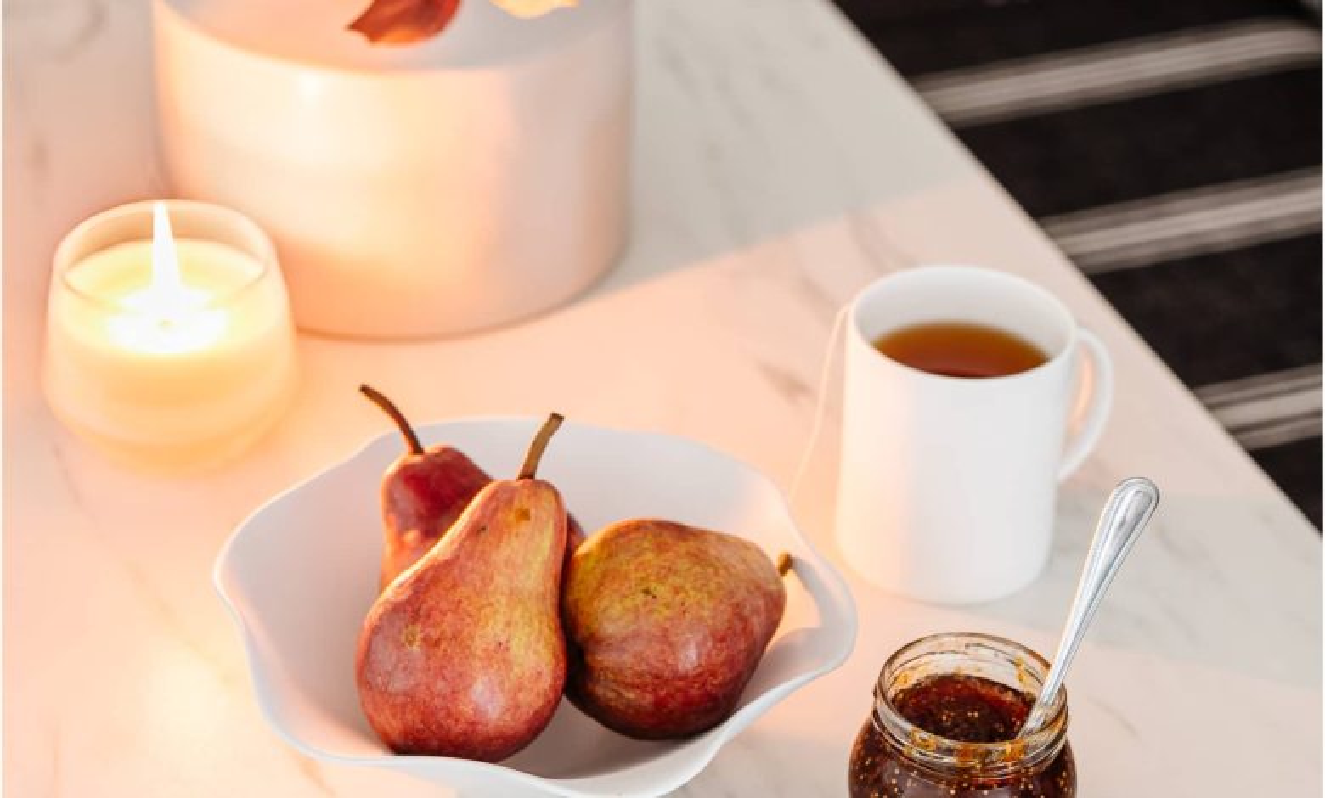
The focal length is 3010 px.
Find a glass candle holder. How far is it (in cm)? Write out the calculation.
Pixel: (169, 333)
Endpoints: (148, 204), (189, 466)
Apparent size = √((189 − 148)² + (466 − 204)²) = 265 px
Real size ≈ 9.2 cm
Depth = focal length × real size / apparent size = 3010 × 9.2 / 265 = 104.5 cm
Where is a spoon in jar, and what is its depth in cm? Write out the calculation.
Pixel: (1096, 579)
Endpoints: (1025, 736), (1144, 477)
Apparent size = √((1144 − 1025)² + (736 − 477)²) = 285 px
Real size ≈ 8.4 cm
Depth = focal length × real size / apparent size = 3010 × 8.4 / 285 = 88.7 cm
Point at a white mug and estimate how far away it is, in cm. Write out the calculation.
Pixel: (960, 437)
Endpoints: (926, 600), (997, 274)
Apparent size = √((997 − 926)² + (600 − 274)²) = 334 px
Real size ≈ 11.0 cm
Depth = focal length × real size / apparent size = 3010 × 11.0 / 334 = 99.1 cm
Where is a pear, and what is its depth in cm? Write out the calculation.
Pixel: (474, 629)
Endpoints: (420, 751), (559, 418)
Apparent size = √((559 − 420)² + (751 − 418)²) = 361 px
Real size ≈ 10.7 cm
Depth = focal length × real size / apparent size = 3010 × 10.7 / 361 = 89.2 cm
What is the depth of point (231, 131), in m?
1.073
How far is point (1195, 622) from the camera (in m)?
1.008
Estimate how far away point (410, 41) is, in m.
1.042
